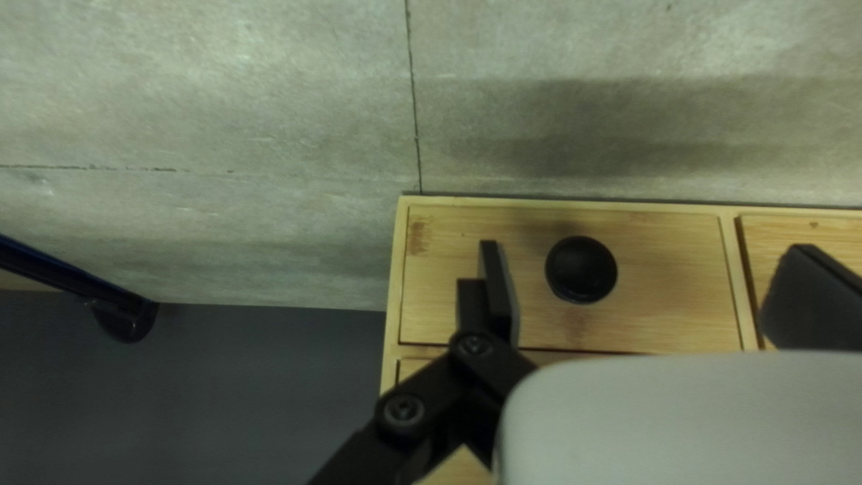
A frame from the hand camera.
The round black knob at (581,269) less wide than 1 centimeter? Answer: No
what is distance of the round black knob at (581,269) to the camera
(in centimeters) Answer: Roughly 20.3 centimeters
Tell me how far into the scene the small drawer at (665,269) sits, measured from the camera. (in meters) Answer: Roughly 0.225 meters
